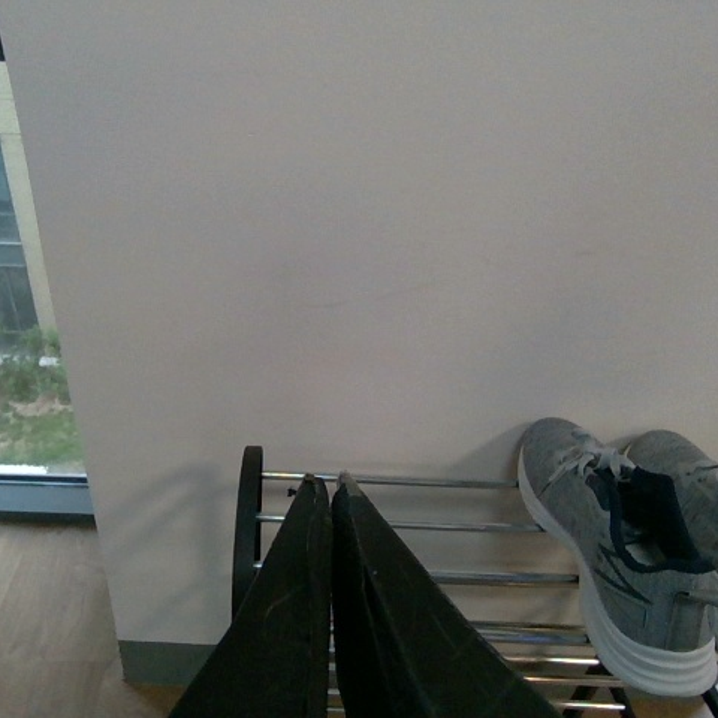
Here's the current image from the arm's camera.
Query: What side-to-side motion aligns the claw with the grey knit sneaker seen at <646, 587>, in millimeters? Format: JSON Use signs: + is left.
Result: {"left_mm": -247}
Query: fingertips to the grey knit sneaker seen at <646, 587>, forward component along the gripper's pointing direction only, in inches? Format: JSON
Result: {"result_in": 7.7}
